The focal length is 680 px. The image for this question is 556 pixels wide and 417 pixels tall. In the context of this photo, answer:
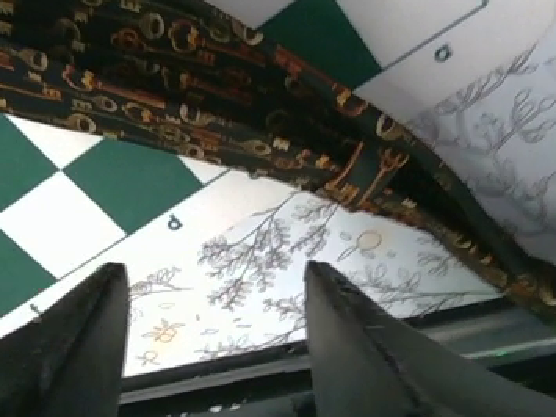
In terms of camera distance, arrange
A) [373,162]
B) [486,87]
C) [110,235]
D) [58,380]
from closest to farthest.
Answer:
[58,380], [373,162], [486,87], [110,235]

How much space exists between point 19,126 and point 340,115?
111mm

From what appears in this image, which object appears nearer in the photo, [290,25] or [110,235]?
[290,25]

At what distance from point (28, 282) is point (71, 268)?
0.065ft

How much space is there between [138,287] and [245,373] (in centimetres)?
6.9

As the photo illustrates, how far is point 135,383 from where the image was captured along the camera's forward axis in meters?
0.306

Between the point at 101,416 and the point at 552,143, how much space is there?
0.627ft

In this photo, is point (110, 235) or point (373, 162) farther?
point (110, 235)

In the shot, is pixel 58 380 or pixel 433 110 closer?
pixel 58 380

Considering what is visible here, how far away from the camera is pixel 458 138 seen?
0.243m

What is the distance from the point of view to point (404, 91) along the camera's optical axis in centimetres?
23.0

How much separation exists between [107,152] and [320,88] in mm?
84

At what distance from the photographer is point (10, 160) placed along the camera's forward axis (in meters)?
0.234

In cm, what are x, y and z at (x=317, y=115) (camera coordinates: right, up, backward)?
(1.1, 2.8, -20.2)

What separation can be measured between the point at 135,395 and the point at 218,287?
0.078m

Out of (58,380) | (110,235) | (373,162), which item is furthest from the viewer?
(110,235)

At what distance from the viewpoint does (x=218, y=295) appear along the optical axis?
278 mm

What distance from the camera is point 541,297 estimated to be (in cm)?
23.0

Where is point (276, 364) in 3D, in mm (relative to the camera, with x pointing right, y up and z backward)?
(-2, -70, -306)

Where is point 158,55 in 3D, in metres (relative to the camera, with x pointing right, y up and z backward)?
(-0.037, 0.048, -0.208)

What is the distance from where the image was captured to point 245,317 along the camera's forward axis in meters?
0.286

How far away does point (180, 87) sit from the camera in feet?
0.699

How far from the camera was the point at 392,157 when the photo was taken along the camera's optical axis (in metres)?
0.202
